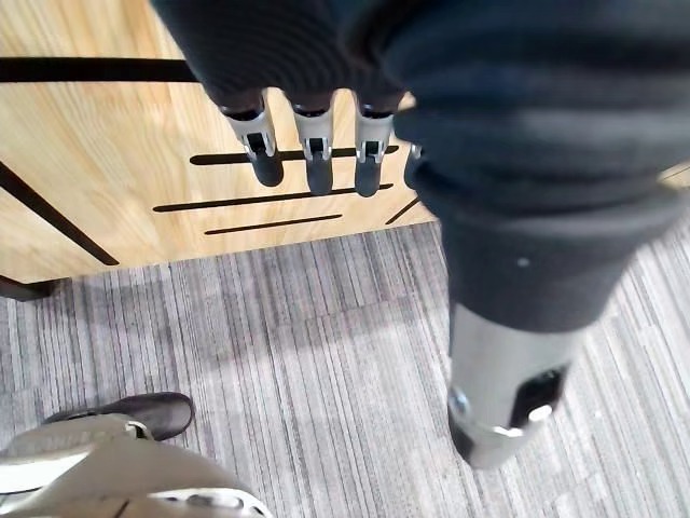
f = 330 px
- Depth to the spot at pixel (534,408), please.
A. 170 millimeters
B. 81 millimeters
C. 355 millimeters
- B
- What distance separates the spot at pixel (610,383) from the camera?
A. 800 millimeters
B. 1739 millimeters
- A
- Not the pixel distance, the real one: how far is the spot at pixel (521,331) from the spot at pixel (410,175)?
A. 346 millimeters
B. 174 millimeters
C. 87 millimeters
D. 44 millimeters
- D
- Next, the distance between the spot at pixel (504,274) and the spot at pixel (371,486).
A. 667 millimeters
B. 403 millimeters
- A
- Which one is deeper in the image, the spot at pixel (371,486) or the spot at pixel (521,331)?
A. the spot at pixel (371,486)
B. the spot at pixel (521,331)
- A
- In this image, is the spot at pixel (410,175) over 40 millimeters away from the camera?
A. No
B. Yes
- B
- Would you say the spot at pixel (273,440) sits under 300 millimeters away from the camera?
A. No
B. Yes
- A
